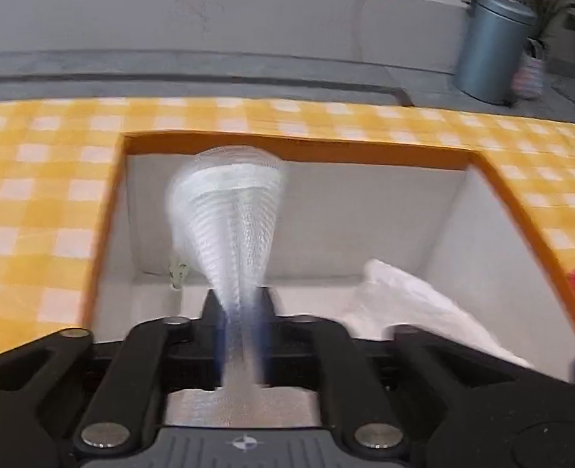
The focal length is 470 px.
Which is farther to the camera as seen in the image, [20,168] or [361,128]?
[361,128]

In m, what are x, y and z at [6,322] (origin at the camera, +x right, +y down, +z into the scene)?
(-0.175, 0.060, 0.255)

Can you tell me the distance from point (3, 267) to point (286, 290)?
0.198 m

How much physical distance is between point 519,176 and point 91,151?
44.6 centimetres

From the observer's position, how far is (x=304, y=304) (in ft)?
0.994

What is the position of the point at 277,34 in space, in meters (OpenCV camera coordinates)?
(-0.026, -0.694, 1.535)

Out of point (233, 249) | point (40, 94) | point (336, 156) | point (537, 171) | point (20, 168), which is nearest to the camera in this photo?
point (233, 249)

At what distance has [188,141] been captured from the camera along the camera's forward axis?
0.796ft

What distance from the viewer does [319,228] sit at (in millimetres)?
291

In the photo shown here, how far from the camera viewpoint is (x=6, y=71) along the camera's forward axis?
127.1 centimetres

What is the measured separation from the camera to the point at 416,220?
29.5cm

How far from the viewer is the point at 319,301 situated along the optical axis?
305 mm

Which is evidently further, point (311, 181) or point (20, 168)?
point (20, 168)

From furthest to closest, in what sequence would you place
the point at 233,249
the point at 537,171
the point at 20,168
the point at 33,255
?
1. the point at 537,171
2. the point at 20,168
3. the point at 33,255
4. the point at 233,249

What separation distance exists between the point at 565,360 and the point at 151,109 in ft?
1.411

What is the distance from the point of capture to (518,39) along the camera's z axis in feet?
4.768

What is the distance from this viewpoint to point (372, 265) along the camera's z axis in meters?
0.278

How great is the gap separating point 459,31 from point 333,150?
1.687 metres

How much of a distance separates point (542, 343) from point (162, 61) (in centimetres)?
148.5

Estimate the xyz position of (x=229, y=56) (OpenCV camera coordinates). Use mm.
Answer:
(-195, -612, 1534)

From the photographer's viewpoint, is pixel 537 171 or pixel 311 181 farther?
pixel 537 171

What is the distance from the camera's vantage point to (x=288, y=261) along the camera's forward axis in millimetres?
307

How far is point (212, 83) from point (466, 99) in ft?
3.043
